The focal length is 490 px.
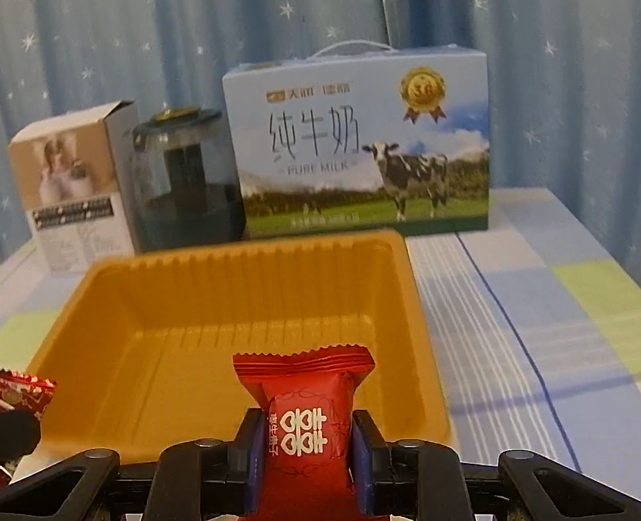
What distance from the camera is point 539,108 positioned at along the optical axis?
662mm

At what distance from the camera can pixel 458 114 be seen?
500 millimetres

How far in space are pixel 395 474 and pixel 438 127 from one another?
1.525ft

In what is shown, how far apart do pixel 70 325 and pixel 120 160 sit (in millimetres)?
249

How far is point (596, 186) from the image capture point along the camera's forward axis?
2.200ft

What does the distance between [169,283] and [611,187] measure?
63.8cm

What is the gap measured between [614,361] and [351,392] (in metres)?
0.30

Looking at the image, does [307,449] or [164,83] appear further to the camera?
[164,83]

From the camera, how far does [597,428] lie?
288 millimetres

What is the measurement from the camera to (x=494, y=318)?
0.41m

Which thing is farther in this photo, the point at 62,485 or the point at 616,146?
the point at 616,146

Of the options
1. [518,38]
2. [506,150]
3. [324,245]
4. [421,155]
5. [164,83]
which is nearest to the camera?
[324,245]

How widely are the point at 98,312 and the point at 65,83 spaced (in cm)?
71.7

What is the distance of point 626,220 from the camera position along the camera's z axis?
688 millimetres

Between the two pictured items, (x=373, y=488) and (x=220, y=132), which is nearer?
(x=373, y=488)

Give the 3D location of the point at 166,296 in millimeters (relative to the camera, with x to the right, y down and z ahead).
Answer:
(-134, 30, 420)

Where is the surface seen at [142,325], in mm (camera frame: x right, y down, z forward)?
(-162, 57, 431)

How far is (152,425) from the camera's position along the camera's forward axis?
33.6 cm

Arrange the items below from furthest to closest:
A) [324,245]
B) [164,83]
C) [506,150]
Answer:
[164,83] → [506,150] → [324,245]

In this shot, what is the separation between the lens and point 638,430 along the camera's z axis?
27.9 cm

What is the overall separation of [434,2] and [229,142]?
0.40 m

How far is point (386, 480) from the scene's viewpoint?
0.301 feet

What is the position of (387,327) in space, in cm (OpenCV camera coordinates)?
(5.0, 4.9, 36.7)
